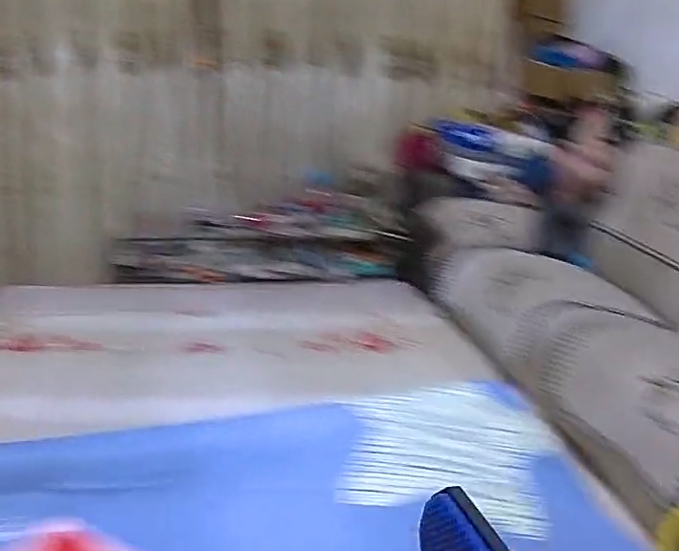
Relative to the camera, the point at [324, 336] sits at a depth of 6.6 feet.
The distance from the camera to the point at [319, 333] is 6.6 feet.
A straight line from the point at [295, 455] to the point at [118, 332] would be 5.5 feet long.
The depth of the point at [260, 276] is 8.3 feet.
Seen from the camera, of the point at [295, 455] and the point at [220, 375] the further one is the point at [220, 375].
